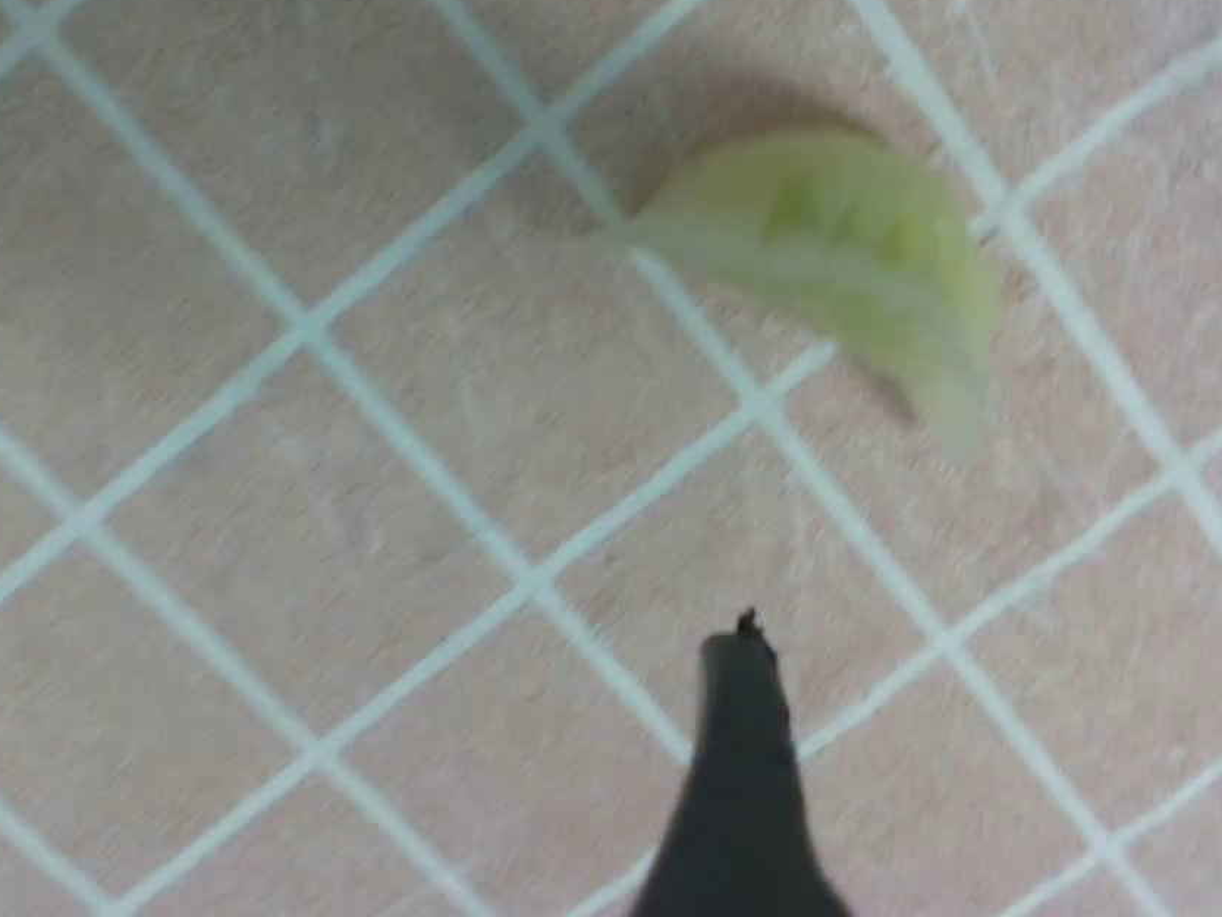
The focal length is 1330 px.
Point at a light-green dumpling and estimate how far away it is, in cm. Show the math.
Pixel: (833, 257)
Edge pixels: (800, 324), (907, 156)
Apparent span = √((907 - 800)² + (324 - 156)²) = 199 px
Real span ≈ 2.5 cm
Distance from the camera = focal length × real span / apparent span = 1330 × 2.5 / 199 = 16.7 cm
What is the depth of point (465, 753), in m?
0.200
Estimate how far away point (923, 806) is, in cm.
21.0
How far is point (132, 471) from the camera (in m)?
0.182
